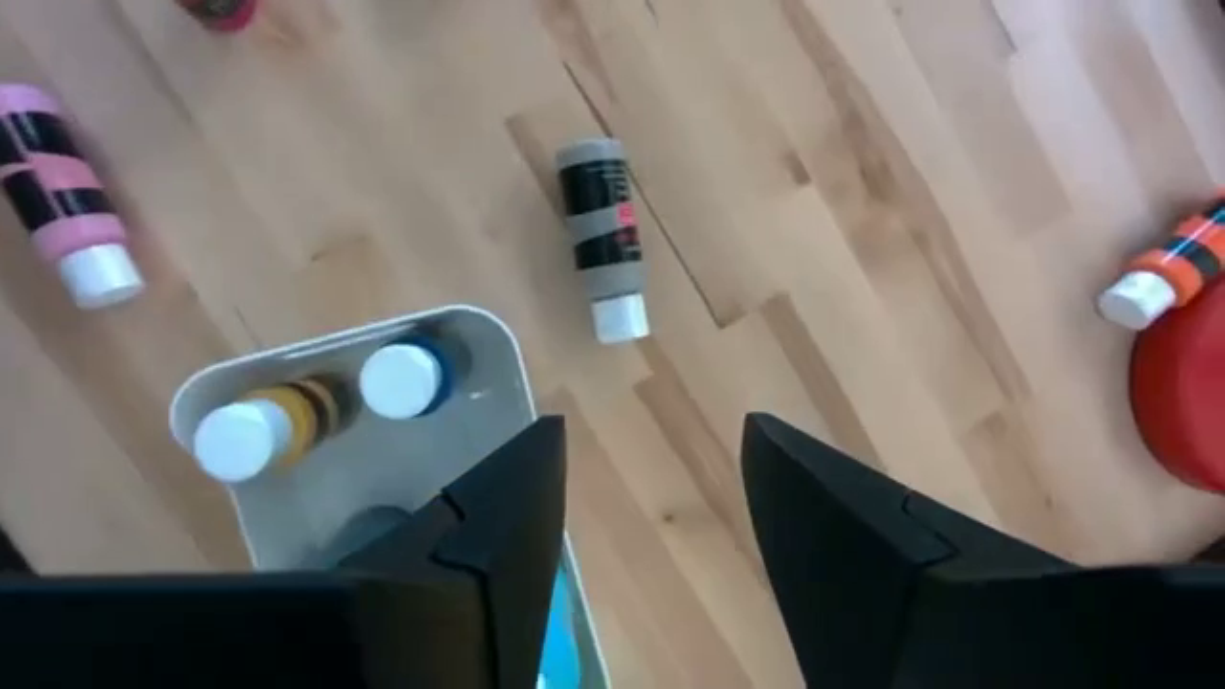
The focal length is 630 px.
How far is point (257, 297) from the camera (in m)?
0.32
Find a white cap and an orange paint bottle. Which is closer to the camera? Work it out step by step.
White cap: at (100, 274), depth ≈ 28.2 cm
Orange paint bottle: at (1168, 276), depth ≈ 34.1 cm
Compare the depths: 28.2 < 34.1
Closer to the camera: white cap
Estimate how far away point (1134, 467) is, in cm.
37.5
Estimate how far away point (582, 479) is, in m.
0.34
